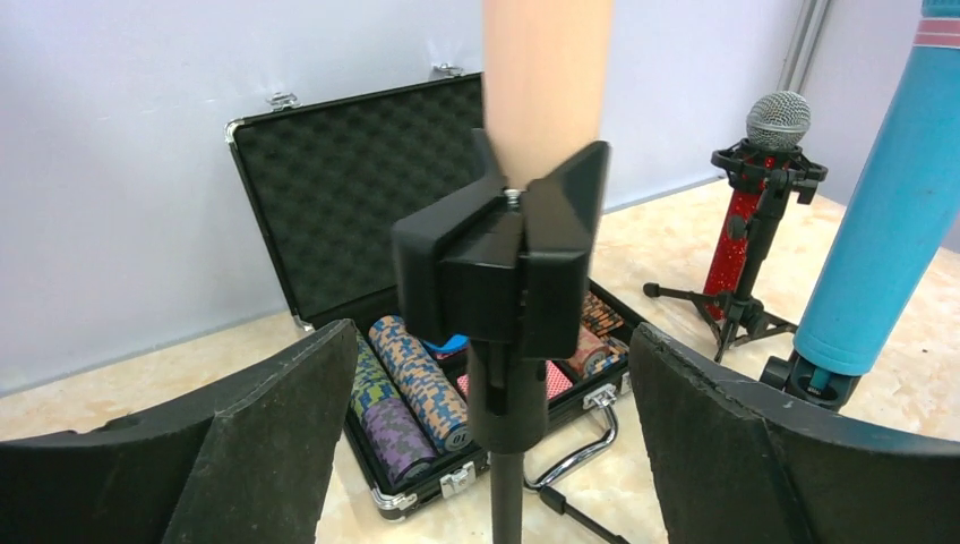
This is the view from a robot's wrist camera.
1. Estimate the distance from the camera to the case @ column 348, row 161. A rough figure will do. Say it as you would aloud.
four hundred ninety-four millimetres
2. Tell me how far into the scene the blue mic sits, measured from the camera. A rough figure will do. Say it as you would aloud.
one hundred seventy-eight millimetres
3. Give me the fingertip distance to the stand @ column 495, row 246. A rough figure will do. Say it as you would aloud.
fifty-eight millimetres
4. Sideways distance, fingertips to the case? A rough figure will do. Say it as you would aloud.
left one hundred forty-two millimetres
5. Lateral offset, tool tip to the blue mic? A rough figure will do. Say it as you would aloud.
right one hundred fifty-three millimetres
